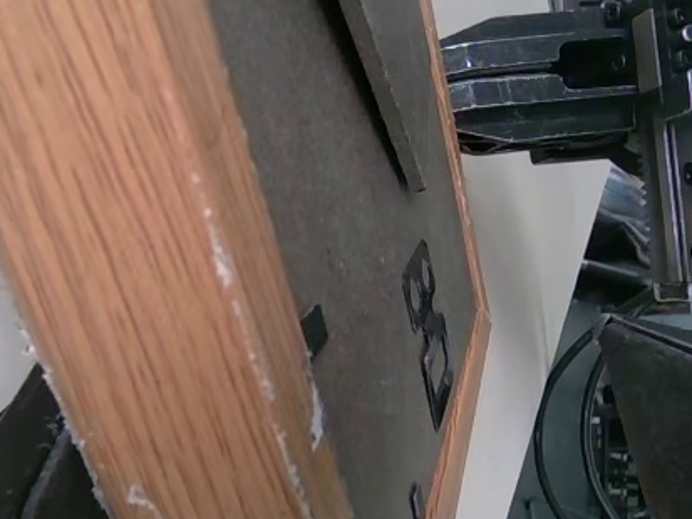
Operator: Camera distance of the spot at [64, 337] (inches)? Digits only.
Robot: 2.3
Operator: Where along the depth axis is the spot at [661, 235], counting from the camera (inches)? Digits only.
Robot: 7.3
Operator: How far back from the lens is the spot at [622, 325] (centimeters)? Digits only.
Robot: 10.2
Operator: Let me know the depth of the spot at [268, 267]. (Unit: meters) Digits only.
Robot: 0.063
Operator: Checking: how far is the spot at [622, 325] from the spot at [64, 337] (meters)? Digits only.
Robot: 0.081
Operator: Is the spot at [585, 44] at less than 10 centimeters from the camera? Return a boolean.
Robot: false
